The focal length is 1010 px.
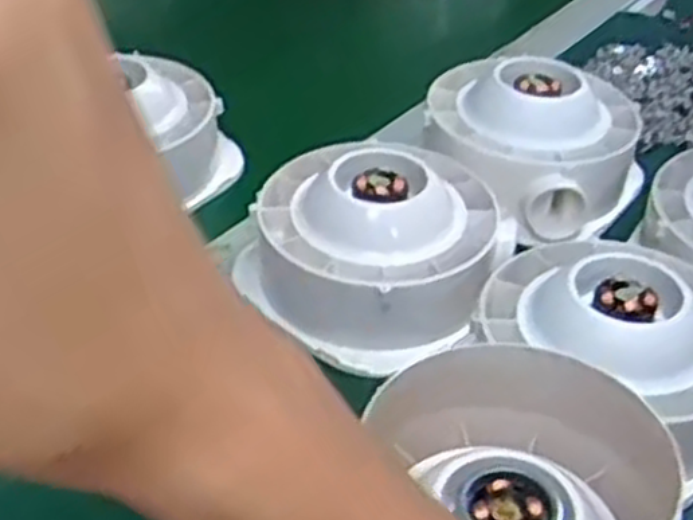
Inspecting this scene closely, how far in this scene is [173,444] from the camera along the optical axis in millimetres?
169

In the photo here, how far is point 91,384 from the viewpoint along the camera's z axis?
6.29 inches

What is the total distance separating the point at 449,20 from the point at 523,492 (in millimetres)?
607

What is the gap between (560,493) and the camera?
370mm

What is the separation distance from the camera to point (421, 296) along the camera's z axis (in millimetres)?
550

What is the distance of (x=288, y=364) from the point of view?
19.2 cm

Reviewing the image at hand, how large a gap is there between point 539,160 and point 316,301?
0.524ft

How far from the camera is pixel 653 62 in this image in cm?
75.8

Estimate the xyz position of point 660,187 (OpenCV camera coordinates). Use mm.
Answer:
(177, -40, 577)

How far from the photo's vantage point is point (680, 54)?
2.506 feet

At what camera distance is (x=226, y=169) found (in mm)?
665

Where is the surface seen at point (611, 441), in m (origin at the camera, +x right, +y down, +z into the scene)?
(0.105, 0.072, 0.395)

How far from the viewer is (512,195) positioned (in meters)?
0.589

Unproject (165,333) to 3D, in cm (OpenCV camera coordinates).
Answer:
(-3.0, 1.3, 16.8)
